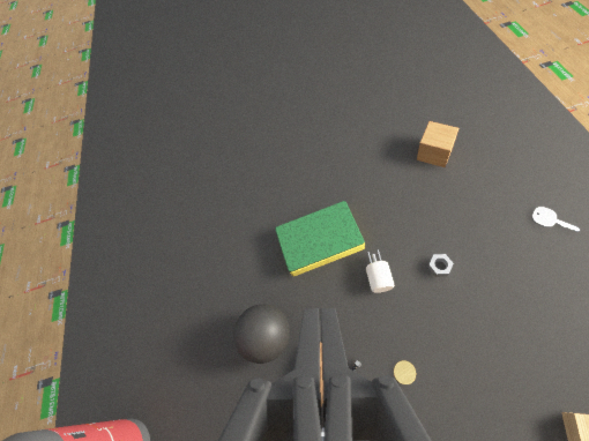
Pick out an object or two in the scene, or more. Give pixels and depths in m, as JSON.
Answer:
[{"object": "nut", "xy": [445, 261], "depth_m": 0.426}, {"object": "cube", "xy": [587, 430], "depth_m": 0.312}, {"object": "sponge", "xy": [319, 238], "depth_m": 0.458}, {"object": "charger", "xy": [379, 275], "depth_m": 0.415}, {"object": "coin", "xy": [404, 372], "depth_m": 0.388}]

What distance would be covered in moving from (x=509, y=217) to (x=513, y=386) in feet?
0.685

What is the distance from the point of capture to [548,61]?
1.547 m

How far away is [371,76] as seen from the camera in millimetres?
605

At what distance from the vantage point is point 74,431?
1.115ft

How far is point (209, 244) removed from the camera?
1.706 feet

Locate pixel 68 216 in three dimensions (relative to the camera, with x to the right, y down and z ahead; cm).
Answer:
(-111.0, -2.5, 173.2)

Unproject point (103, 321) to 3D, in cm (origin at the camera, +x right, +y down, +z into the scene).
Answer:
(-26.9, 14.2, 50.1)

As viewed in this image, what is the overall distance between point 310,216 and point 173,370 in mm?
266

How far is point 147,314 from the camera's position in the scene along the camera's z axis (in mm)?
491

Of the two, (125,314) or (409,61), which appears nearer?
(125,314)

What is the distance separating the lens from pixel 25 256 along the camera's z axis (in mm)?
1673

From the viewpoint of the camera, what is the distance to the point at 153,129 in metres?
0.658

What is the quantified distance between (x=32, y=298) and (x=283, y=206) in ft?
5.156

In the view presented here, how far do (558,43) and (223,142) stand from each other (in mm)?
1927

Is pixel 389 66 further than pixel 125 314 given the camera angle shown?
Yes

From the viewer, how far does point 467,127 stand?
515 millimetres
